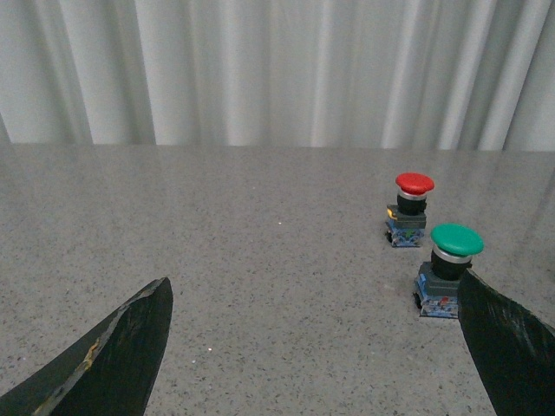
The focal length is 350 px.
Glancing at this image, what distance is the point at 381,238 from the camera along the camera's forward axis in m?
0.401

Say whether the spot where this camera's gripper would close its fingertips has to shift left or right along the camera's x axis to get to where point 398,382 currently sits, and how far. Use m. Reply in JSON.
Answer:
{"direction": "right", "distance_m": 0.076}

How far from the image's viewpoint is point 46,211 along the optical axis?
1.463 feet

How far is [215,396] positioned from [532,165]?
65.9 centimetres

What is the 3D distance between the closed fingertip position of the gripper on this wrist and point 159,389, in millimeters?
188

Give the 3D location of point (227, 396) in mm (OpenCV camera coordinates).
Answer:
(-33, 123, 231)

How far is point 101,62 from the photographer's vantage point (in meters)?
0.623

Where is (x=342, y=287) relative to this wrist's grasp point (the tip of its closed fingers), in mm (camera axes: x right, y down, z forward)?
(53, 49, 225)

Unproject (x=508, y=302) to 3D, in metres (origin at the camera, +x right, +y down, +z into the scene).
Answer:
(0.057, 0.022, 0.085)

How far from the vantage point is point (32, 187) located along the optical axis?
1.653ft

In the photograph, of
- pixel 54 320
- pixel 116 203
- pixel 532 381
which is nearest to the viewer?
pixel 532 381

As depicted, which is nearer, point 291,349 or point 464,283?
point 464,283

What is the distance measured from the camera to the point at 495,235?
0.410m

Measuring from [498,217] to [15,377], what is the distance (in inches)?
20.72

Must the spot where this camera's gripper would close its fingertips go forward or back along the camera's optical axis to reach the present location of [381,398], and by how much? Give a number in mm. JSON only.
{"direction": "forward", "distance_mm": 130}

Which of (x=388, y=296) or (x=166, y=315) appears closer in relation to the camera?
(x=166, y=315)

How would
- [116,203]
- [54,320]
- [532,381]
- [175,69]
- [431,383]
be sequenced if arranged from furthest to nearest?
[175,69] > [116,203] > [54,320] > [431,383] > [532,381]

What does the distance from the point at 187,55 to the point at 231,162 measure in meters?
0.217

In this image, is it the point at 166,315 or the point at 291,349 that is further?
the point at 291,349

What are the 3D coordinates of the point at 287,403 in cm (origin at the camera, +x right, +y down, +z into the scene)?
(0.7, 12.6, 22.7)

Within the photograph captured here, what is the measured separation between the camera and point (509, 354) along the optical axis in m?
0.079

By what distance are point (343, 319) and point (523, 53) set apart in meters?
0.596

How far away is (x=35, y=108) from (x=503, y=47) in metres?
0.873

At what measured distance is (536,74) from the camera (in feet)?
2.021

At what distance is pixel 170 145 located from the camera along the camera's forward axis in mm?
684

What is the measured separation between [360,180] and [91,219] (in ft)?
1.262

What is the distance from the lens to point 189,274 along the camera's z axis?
34.0 cm
